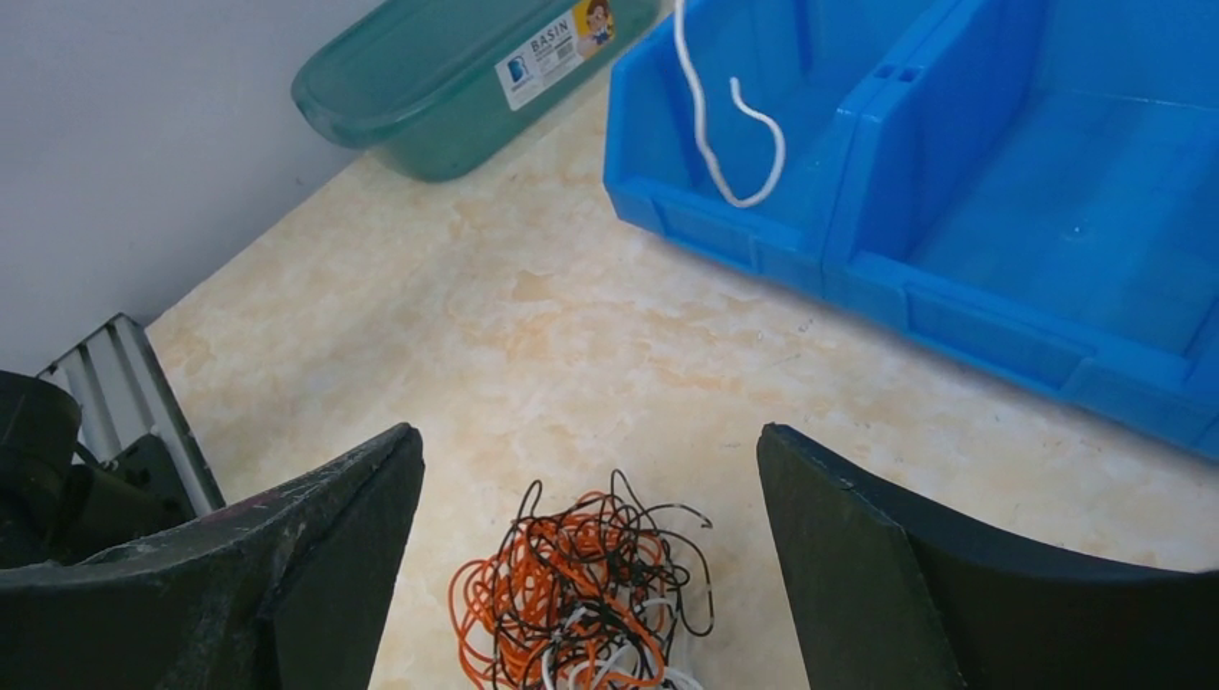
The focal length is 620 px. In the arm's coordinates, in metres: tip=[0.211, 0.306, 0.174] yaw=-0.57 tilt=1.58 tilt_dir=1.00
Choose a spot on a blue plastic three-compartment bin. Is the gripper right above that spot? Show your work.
Blue plastic three-compartment bin: at (988, 212)
Where the gripper would land: (715, 630)
Error right in the picture ≈ 0.179 m
Error up in the picture ≈ 0.200 m
Picture right, in the arm's axes = (cos(yaw), sin(yaw)) = (cos(-0.57), sin(-0.57)) = (0.842, -0.540)
Picture up, in the arm's axes = (-sin(yaw), cos(yaw)) = (0.540, 0.842)
Move = error right × picture right + error up × picture up = 0.179 × (0.842, -0.540) + 0.200 × (0.540, 0.842) = (0.259, 0.072) m
New position = tip + move = (0.211, 0.306) + (0.259, 0.072) = (0.470, 0.378) m
Distance to move = √(0.259² + 0.072²) = 0.269 m
Lined up (within 0.02 m)? 0.269 ≥ 0.02, so no
